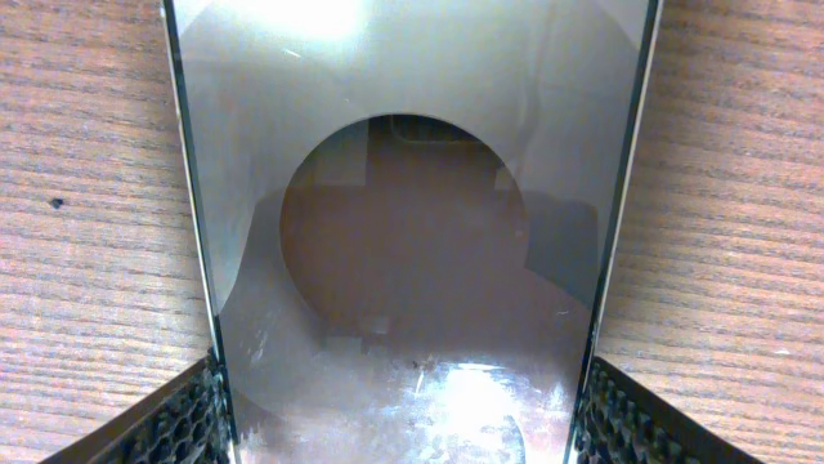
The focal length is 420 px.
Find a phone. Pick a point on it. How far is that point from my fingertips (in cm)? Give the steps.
Where the fingertips would meet: pixel (411, 381), depth: about 9.5 cm
Phone: pixel (410, 129), depth: about 7.8 cm
Forward = object depth - fingertip depth = 7.8 - 9.5 = -1.7 cm
Right of the fingertips: about 0.0 cm
Down from the fingertips: about -5.3 cm
Straight-line distance = sqrt(forward^2 + right^2 + down^2) = sqrt((-1.7)^2 + 0.0^2 + (-5.3)^2) = 5.6 cm
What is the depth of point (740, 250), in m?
0.089
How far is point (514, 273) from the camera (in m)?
0.088
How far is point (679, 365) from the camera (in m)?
0.099
